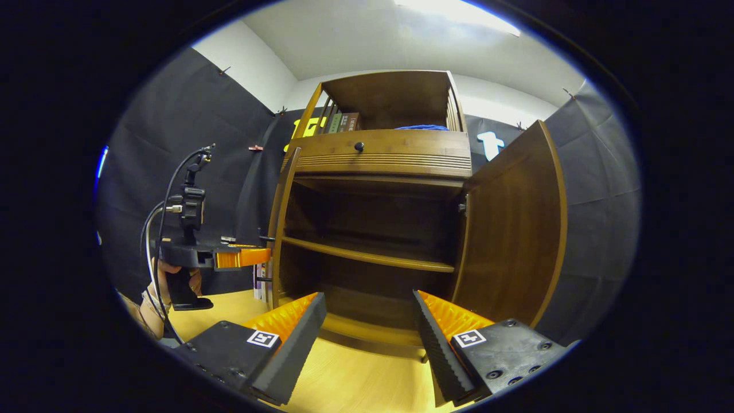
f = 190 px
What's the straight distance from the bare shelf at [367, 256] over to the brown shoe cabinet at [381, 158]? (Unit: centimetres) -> 28.1 cm
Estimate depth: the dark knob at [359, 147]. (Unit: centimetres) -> 45.4 cm
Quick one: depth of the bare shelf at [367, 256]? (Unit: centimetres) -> 43.1 cm
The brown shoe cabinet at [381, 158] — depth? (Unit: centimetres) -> 44.8 cm
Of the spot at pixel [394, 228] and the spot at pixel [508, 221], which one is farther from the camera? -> the spot at pixel [394, 228]
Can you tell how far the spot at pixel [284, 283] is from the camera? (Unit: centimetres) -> 58.5 cm
